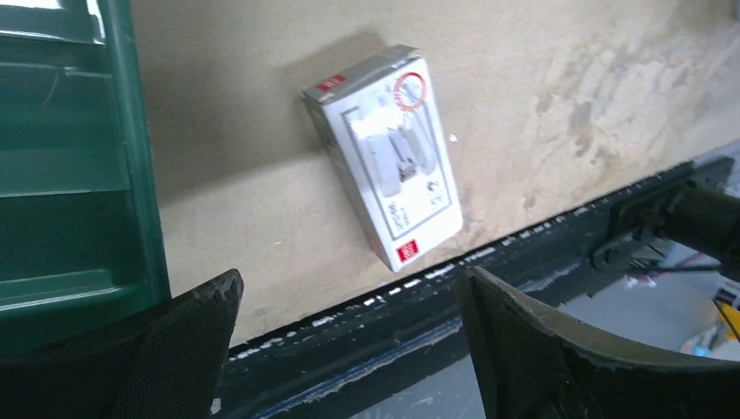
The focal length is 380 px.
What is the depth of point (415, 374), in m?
0.321
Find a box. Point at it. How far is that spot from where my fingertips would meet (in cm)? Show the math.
Where the fingertips would meet: at (355, 276), depth ≈ 14.8 cm
Box: at (371, 106), depth ≈ 16.8 cm
Ahead = object depth - fingertip depth = 16.8 - 14.8 = 2.0 cm
Right of the fingertips ≈ 0.6 cm
Down from the fingertips ≈ -7.2 cm
Distance = √(ahead² + right² + down²) = √(2.0² + 0.6² + (-7.2)²) = 7.5 cm
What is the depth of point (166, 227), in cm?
18.3
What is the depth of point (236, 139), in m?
0.181
